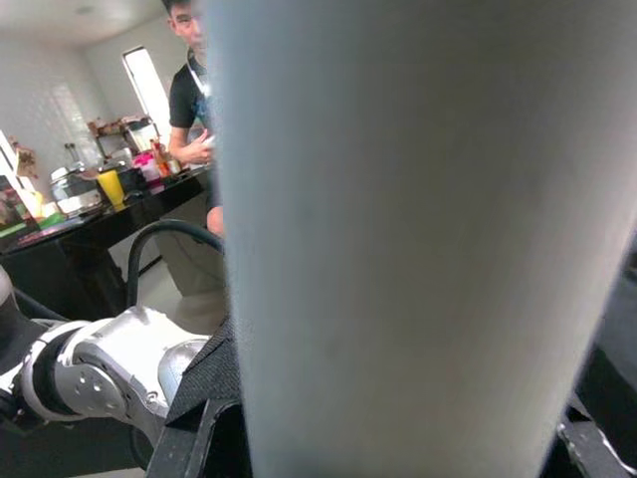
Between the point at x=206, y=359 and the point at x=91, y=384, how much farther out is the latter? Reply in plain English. Roughly 17.1 cm.
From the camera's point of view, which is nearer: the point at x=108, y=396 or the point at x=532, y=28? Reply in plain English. The nearer one is the point at x=532, y=28.
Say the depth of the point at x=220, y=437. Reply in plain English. 6.2 cm from the camera.
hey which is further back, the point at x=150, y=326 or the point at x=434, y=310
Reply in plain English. The more distant is the point at x=150, y=326.
